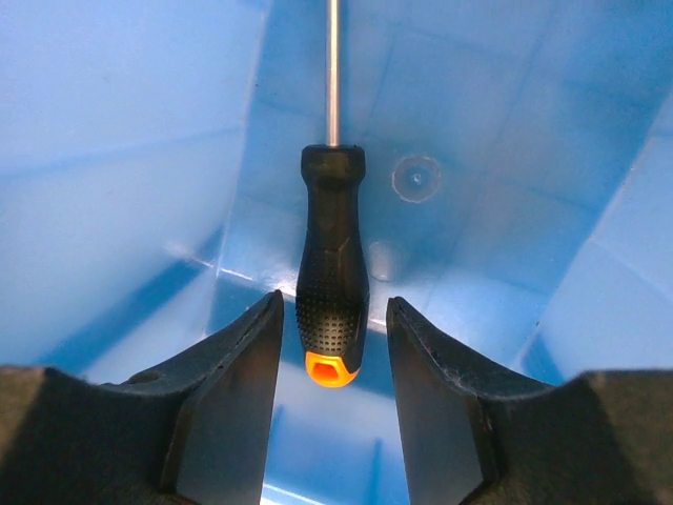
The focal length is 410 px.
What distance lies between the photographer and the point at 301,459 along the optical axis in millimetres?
153

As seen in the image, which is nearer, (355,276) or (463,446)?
(463,446)

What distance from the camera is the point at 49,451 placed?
37 millimetres

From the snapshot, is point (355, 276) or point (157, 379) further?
point (355, 276)

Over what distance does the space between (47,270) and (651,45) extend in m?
0.166

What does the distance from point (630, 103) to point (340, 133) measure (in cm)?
9.1

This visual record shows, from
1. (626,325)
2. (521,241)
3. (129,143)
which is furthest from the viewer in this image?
(521,241)

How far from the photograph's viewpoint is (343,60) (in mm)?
134

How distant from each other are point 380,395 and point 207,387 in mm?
124

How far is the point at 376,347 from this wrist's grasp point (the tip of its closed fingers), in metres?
0.035

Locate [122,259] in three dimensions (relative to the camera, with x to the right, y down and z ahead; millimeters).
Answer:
(-53, 2, 100)

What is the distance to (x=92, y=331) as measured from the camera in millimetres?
97

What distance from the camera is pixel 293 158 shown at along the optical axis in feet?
0.486

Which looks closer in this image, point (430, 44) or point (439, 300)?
point (430, 44)

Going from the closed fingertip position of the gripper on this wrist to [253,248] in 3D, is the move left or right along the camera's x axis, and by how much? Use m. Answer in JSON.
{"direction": "left", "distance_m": 0.032}

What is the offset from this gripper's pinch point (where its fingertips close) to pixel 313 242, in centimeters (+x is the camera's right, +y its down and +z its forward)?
(-0.6, -2.2, -1.6)

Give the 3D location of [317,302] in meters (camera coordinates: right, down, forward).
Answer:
(-0.007, 0.017, 0.135)

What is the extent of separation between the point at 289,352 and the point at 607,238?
0.126 m

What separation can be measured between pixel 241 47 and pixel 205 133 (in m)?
0.030

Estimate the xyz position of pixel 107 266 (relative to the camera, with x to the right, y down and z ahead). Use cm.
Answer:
(-5.4, 0.4, 9.5)

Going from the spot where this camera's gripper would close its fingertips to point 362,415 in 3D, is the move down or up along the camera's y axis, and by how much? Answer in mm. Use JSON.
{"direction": "down", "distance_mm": 50}

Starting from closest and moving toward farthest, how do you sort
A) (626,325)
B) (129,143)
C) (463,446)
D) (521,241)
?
(463,446)
(129,143)
(626,325)
(521,241)

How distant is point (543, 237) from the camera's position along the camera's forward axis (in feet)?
0.477

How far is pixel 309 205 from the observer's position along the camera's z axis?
0.435 feet

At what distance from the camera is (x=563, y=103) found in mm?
129

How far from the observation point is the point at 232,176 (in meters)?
0.150

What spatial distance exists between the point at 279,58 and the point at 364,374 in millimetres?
127
